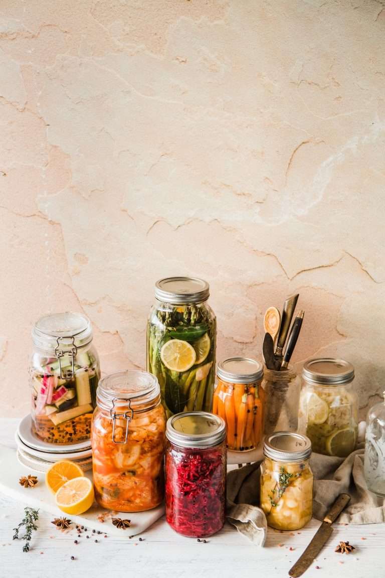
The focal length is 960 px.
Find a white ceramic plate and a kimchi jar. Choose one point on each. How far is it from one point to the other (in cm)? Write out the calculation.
White ceramic plate: at (45, 445), depth ≈ 151.8 cm
Kimchi jar: at (128, 443), depth ≈ 140.0 cm
Gap across the image ≈ 14.0 cm
Depth gap = 151.8 - 140.0 = 11.8 cm
Total distance = √(gap across the image² + depth gap²) = √(14.0² + 11.8²) = 18.3 cm
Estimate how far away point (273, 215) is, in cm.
158.6
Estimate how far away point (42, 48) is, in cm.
154.5
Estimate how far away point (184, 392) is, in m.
1.515
